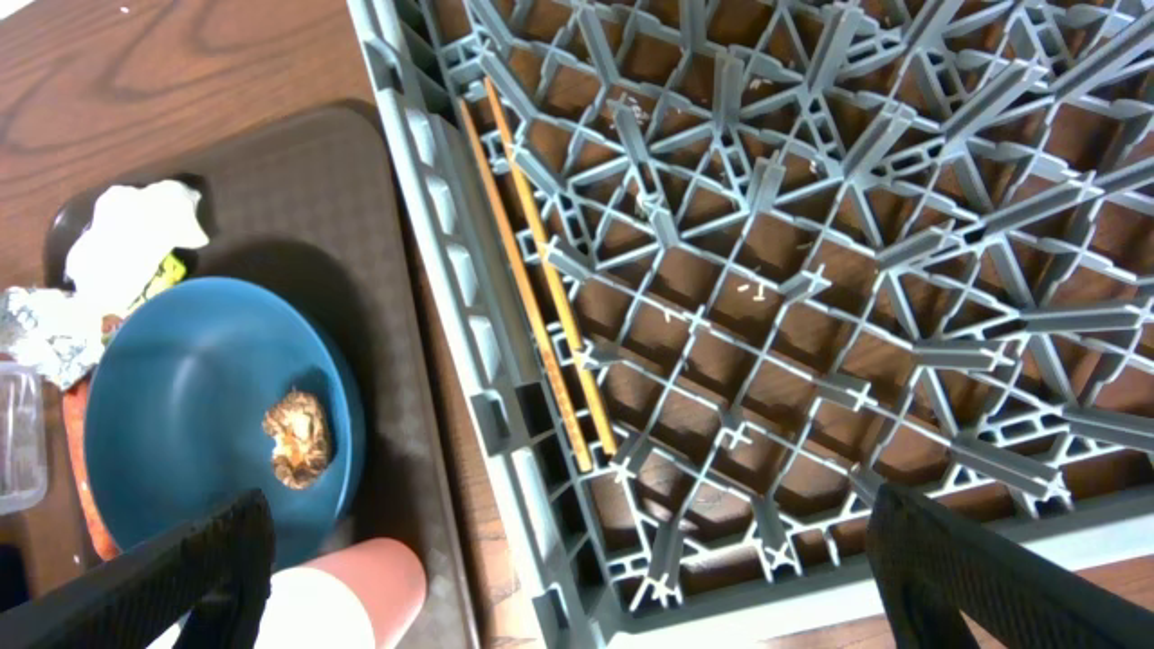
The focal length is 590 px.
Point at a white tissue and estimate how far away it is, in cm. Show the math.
Position in the image: (146, 224)
Endpoints: (99, 199), (158, 267)
Size in pixels = sqrt((158 - 99)^2 + (267 - 199)^2) = 90 px
True size: about 6.7 cm
Distance = focal length * true size / size in pixels = 590 * 6.7 / 90 = 43.9 cm
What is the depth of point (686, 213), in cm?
33.9
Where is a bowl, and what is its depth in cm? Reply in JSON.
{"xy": [213, 348], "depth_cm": 41.2}
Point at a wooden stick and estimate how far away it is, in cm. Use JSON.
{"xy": [570, 327], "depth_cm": 33.9}
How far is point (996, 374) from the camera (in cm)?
29.3
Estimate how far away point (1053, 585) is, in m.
0.063
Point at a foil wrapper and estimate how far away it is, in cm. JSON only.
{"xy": [49, 325], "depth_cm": 42.1}
